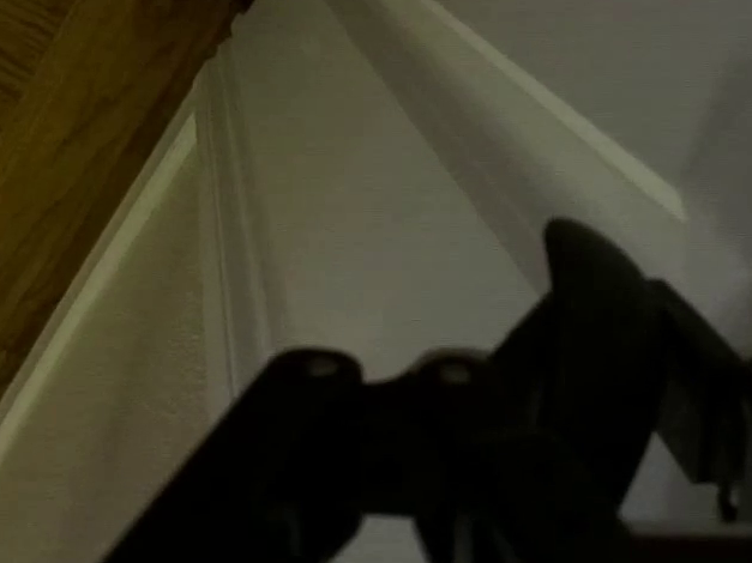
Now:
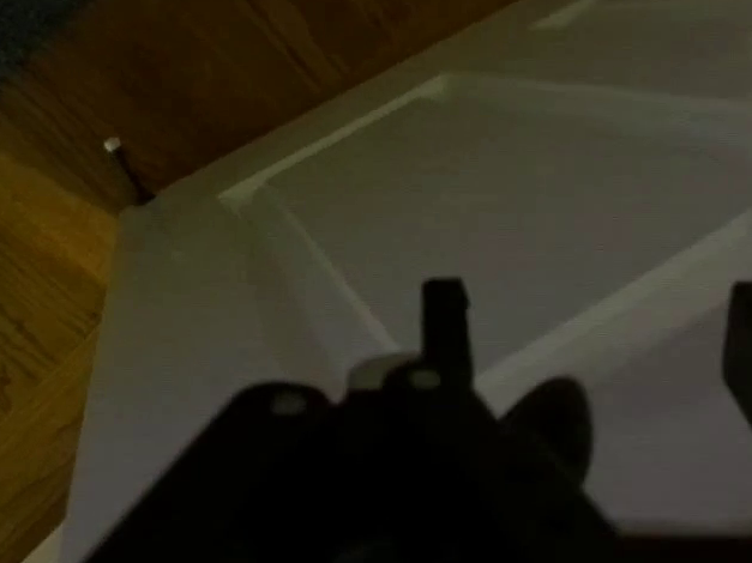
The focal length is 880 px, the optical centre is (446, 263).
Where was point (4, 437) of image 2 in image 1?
[3, 162]
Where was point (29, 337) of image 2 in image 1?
out of view
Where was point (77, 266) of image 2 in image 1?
out of view
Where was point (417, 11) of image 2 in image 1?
out of view
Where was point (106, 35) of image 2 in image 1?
out of view
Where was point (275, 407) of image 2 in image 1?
on the gripper
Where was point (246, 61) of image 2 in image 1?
out of view
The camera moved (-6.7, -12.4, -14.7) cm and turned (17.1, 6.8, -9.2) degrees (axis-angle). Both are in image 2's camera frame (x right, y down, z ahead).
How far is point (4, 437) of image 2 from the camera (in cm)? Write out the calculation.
Match in image 1: (3, 162)
Lens distortion: small
With the camera's turn undone = (3, 162) rotated by (-17.1, -6.8, 9.2) degrees = (-134, 344)
Parallax in x = -134 − 4 = -138 px
Pixels from centre = -134 − 446 = -580 px
Depth = (focal length × move right − pixels from centre × move ahead) / parallax = (880 × (-6.7) − (-580) × (-14.7)) / (-138) = (-5896 − 8526) / (-138) = -14422 / (-138) = 104.5 cm
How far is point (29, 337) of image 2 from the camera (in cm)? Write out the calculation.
Match in image 1: out of view, so can't triangulate
Depth ≈ 102.7 cm
